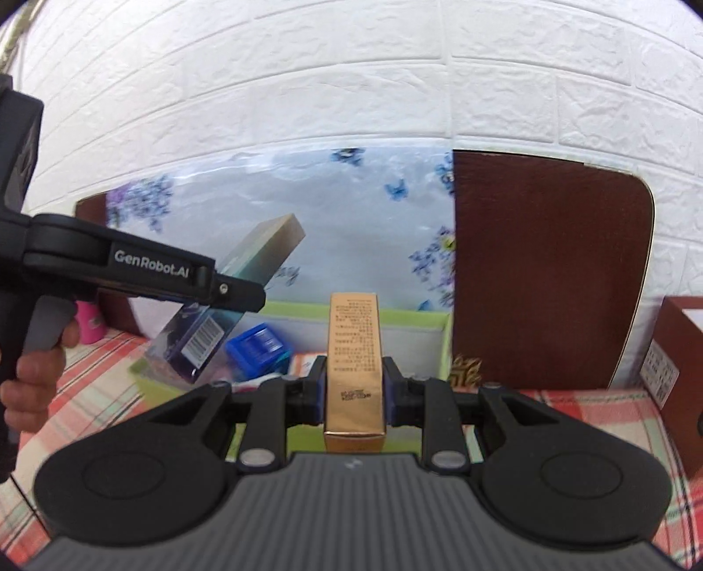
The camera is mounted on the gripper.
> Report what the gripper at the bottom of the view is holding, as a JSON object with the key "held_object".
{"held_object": "slim gold-brown box with printed text"}
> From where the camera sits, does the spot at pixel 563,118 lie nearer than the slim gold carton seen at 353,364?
nope
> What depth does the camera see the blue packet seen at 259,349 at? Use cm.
33.0 centimetres
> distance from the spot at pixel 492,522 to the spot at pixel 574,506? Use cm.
1.5 centimetres
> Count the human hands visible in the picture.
There is one human hand visible.
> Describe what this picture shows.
A black gripper holds a slim gold-brown box in front of a green-rimmed bin on a plaid cloth, while another handheld gripper on the left holds a box with a barcode, against a white brick-patterned wall.
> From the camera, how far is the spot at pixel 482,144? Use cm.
26.0 centimetres
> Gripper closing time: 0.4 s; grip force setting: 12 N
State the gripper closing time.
The gripper closing time is 0.4 s.
